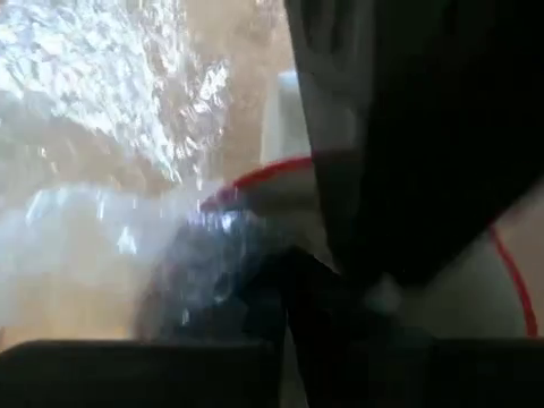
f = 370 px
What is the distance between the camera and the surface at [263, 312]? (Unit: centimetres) 6.7 cm.
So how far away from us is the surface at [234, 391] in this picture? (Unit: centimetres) 3.5 cm.
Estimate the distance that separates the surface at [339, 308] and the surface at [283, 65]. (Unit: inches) 4.8 in.
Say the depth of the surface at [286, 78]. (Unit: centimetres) 15.8 cm.
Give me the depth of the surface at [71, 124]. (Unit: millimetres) 137 mm.
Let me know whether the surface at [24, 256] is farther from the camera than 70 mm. Yes.
